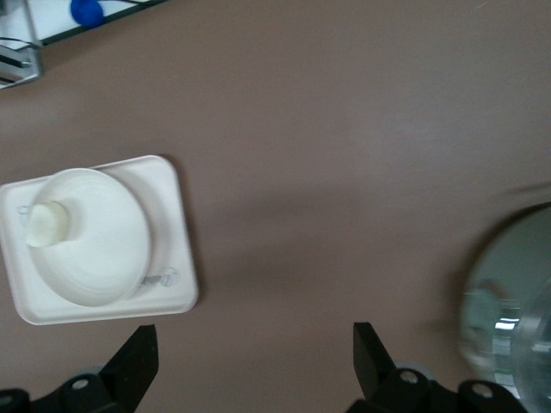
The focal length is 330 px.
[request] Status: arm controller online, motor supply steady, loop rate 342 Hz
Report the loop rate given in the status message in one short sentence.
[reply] The loop rate is 342 Hz.
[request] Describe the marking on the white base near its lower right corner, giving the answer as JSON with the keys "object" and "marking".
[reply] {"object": "white base", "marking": "small faint grey-blue printed design"}
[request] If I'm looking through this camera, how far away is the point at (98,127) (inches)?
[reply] Roughly 18.1 inches
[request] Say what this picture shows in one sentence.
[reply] A brown surface seen from above holds a white item with a round lid-like top and knob at the left and a clear, glassy round object at the right, with two black gripper fingers at the bottom edge.
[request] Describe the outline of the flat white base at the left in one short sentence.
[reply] It is roughly square with rounded corners.
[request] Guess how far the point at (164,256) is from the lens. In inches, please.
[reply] Roughly 17.9 inches
